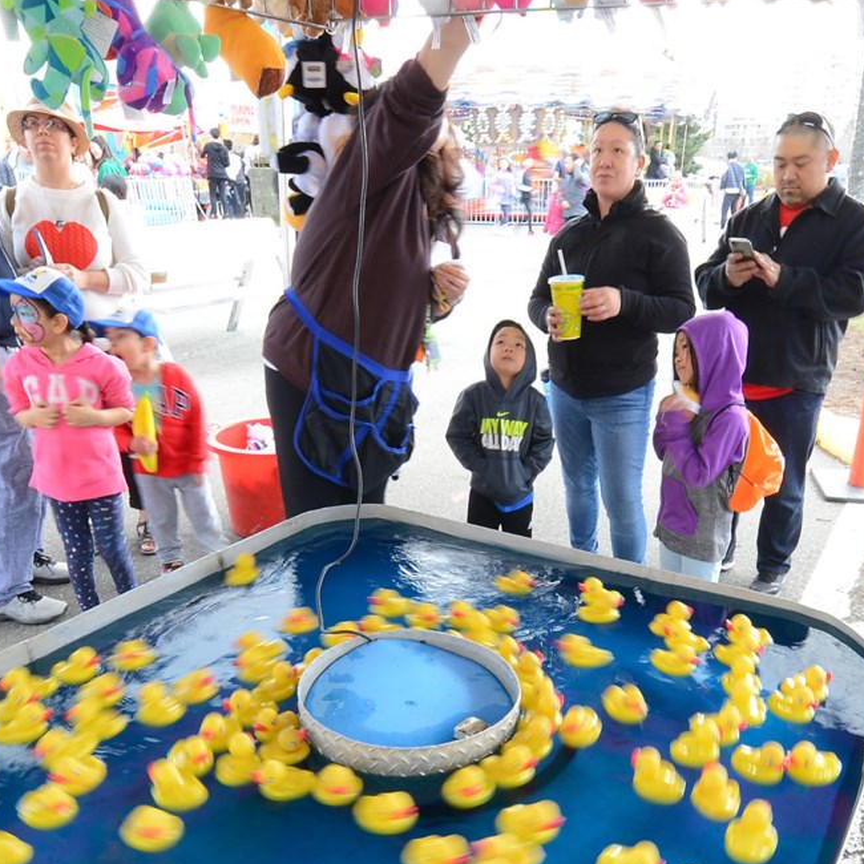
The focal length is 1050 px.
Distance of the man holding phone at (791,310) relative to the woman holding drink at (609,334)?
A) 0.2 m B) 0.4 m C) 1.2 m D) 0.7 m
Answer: D
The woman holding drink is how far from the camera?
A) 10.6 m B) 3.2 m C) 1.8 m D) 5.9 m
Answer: B
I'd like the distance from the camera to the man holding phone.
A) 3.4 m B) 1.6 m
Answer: A
